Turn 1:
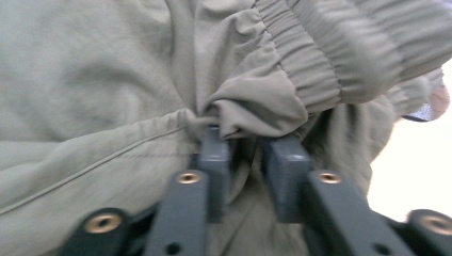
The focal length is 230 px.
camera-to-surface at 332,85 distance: 3.2 in.
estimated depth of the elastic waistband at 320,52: 3.3 in.
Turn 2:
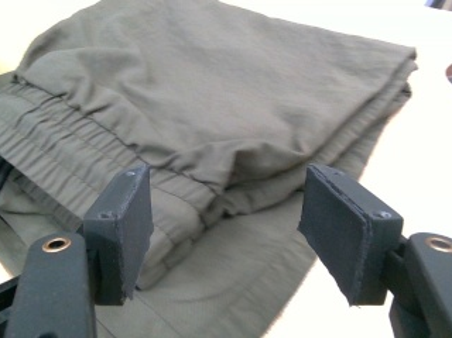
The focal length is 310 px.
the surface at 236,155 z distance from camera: 6.2 in.
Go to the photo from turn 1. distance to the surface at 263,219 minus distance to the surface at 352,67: 1.5 in.
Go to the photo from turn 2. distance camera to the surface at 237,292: 5.9 in.
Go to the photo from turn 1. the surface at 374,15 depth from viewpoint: 3.0 in.
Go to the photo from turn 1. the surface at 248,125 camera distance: 3.6 in.
